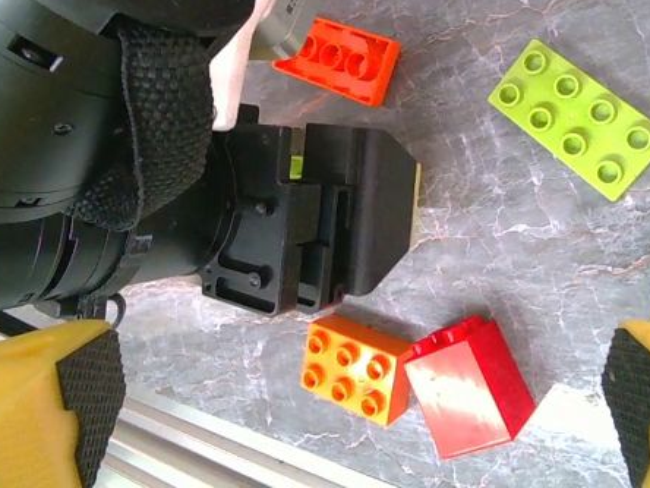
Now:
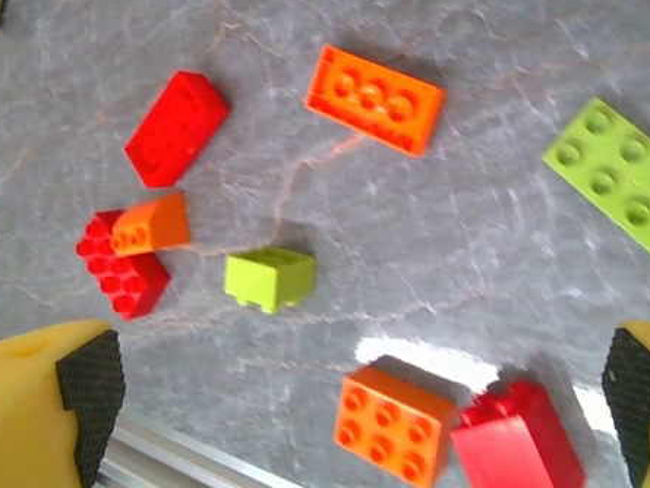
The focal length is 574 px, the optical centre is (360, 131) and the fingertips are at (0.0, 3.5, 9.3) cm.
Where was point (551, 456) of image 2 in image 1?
[497, 379]
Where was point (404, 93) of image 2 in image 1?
[362, 48]
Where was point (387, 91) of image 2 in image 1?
[347, 49]
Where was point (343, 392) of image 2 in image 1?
[308, 337]
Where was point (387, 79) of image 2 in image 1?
[347, 37]
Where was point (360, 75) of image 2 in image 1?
[323, 35]
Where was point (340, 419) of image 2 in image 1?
[305, 363]
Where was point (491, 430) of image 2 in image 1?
[439, 355]
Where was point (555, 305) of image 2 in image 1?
[505, 242]
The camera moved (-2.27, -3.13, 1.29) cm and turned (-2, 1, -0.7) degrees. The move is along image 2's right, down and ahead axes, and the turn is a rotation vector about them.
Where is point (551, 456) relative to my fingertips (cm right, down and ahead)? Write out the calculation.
Same point in image 1: (497, 379)
Lens distortion: small
Without the rotation = (497, 379) rotated by (2, -1, 0.7) degrees = (482, 356)
Disparity in y = 356 - 456 = -100 px
Pixels from centre = 356 - 131 = 225 px
Depth = (focal length * move down - pixels from centre * move ahead) / disparity = (574 * (-3.13) - 225 * 1.29) / (-100) = (-1796.62 - 290.25) / (-100) = -2086.87 / (-100) = 20.9 cm
Right of the camera = (x - centre x) * depth / focal length = (551 - 360) * 20.9 / 574 = 7.0 cm
Down from the camera = (y - centre y) * depth / focal length = (456 - 131) * 20.9 / 574 = 11.8 cm
Offset = (right, down, depth) - fingertips = (7.0, 11.8, 20.9) - (0.0, 3.5, 9.3) = (7.0, 8.3, 11.6) cm
Between the fingers? no
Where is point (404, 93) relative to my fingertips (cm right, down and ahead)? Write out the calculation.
Same point in image 1: (362, 48)
Lens distortion: small
Without the rotation = (362, 48) rotated by (2, -1, 0.7) degrees = (353, 27)
Disparity in y = 27 - 93 = -66 px
Pixels from centre = 27 - 131 = -104 px
Depth = (focal length * move down - pixels from centre * move ahead) / disparity = (574 * (-3.13) - (-104) * 1.29) / (-66) = (-1796.62 - (-134.16)) / (-66) = -1662.46 / (-66) = 25.2 cm
Right of the camera = (x - centre x) * depth / focal length = (404 - 360) * 25.2 / 574 = 1.9 cm
Down from the camera = (y - centre y) * depth / focal length = (93 - 131) * 25.2 / 574 = -1.7 cm
Offset = (right, down, depth) - fingertips = (1.9, -1.7, 25.2) - (0.0, 3.5, 9.3) = (1.9, -5.2, 15.9) cm
Between the fingers? no
